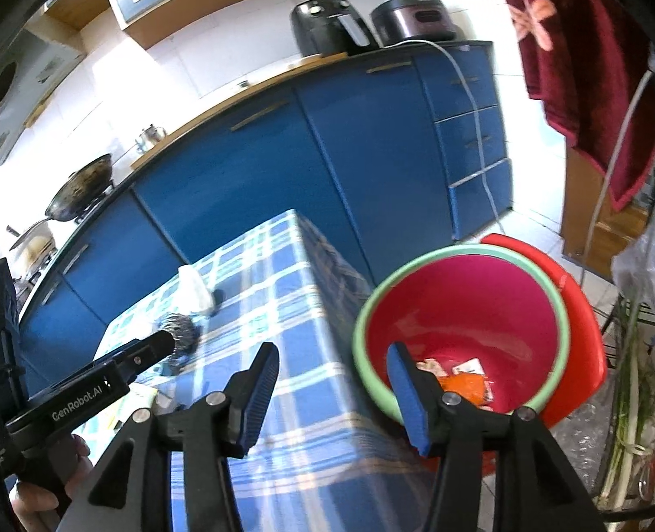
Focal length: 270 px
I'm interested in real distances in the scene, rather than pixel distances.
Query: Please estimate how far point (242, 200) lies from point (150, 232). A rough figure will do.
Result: ~26 cm
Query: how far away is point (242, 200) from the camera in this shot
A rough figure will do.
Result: 63 cm or so.
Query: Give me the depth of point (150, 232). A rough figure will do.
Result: Depth: 58 cm.
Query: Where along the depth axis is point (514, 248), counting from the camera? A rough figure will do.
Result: The depth is 29 cm.
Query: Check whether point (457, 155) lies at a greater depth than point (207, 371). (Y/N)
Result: Y
